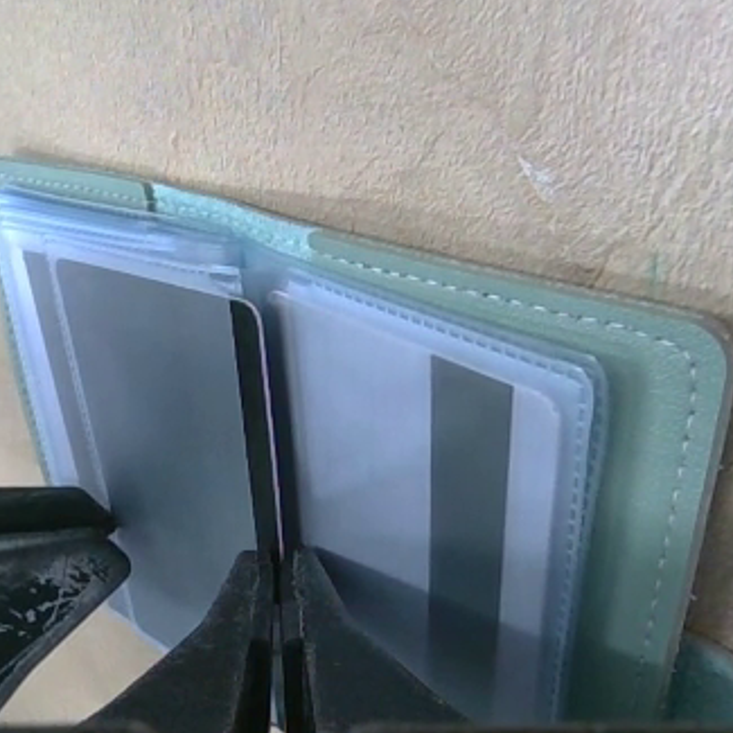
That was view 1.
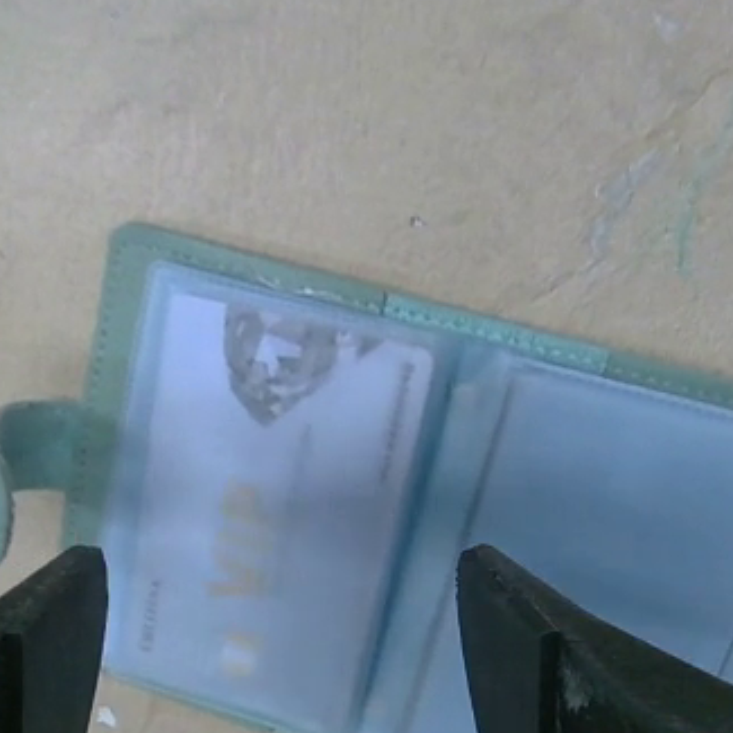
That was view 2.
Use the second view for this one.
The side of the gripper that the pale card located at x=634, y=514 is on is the right.
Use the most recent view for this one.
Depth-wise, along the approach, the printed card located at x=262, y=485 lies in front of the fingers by 3.2 centimetres.
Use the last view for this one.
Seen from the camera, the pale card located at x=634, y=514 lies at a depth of 16.4 centimetres.
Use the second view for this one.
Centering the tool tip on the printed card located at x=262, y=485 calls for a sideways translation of 0.4 centimetres to the left.
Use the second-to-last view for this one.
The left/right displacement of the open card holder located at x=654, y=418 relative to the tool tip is 4.1 centimetres to the right.
